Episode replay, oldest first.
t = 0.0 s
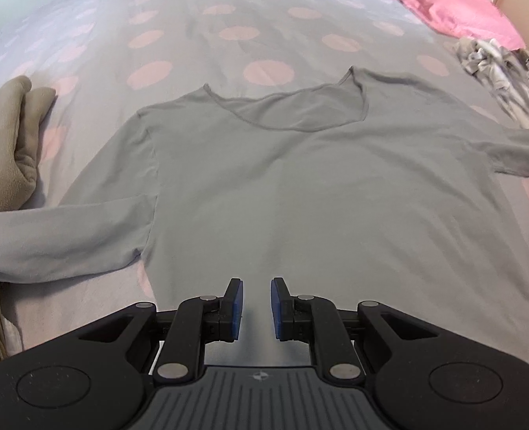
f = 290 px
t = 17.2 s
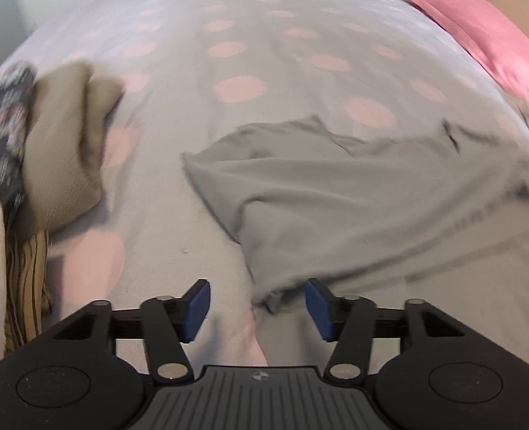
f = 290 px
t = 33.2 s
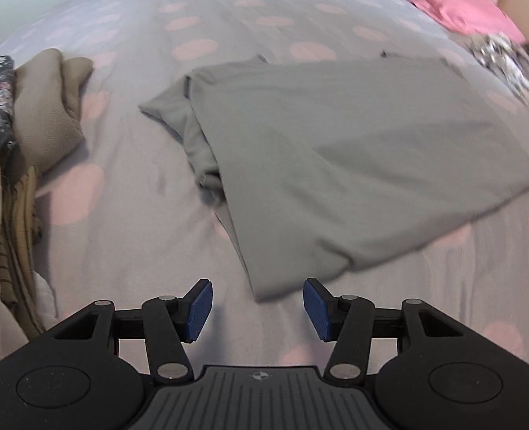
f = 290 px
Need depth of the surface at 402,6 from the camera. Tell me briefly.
Close to 0.634 meters.

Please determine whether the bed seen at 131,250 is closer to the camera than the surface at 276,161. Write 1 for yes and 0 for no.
1

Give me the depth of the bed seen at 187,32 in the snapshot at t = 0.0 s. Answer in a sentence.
It's about 0.458 meters away.

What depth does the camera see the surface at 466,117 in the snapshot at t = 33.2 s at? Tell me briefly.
Estimated at 0.326 meters.

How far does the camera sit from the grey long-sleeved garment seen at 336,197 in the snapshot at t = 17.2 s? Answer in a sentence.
I'd estimate 0.256 meters.

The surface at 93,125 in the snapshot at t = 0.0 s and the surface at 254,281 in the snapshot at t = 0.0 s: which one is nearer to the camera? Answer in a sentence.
The surface at 254,281 in the snapshot at t = 0.0 s is nearer the lens.

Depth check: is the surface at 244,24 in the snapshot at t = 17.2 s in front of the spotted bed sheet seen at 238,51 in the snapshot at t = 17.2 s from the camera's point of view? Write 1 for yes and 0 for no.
0

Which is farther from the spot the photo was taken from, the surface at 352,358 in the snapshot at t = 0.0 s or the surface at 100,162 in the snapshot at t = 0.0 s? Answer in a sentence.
The surface at 100,162 in the snapshot at t = 0.0 s is farther.

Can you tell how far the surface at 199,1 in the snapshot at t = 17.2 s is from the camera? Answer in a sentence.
It's 0.671 meters away.

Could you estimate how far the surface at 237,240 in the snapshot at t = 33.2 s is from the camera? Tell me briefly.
About 0.218 meters.

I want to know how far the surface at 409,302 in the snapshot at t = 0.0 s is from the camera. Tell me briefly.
0.226 meters.

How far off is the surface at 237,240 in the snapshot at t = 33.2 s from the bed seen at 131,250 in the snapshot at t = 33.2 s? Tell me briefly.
Close to 0.084 meters.

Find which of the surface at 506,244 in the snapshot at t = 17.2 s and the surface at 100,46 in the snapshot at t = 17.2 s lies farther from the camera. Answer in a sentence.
I think the surface at 100,46 in the snapshot at t = 17.2 s.

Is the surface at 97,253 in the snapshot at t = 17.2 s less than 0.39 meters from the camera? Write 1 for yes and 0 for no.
1

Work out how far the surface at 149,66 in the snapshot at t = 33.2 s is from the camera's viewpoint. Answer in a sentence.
It's 0.366 meters away.

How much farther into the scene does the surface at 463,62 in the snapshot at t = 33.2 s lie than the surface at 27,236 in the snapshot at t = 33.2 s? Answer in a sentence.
The surface at 463,62 in the snapshot at t = 33.2 s is farther by 0.271 meters.

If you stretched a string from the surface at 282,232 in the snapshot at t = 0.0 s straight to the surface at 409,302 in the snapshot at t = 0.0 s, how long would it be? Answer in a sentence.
I get 0.129 meters.

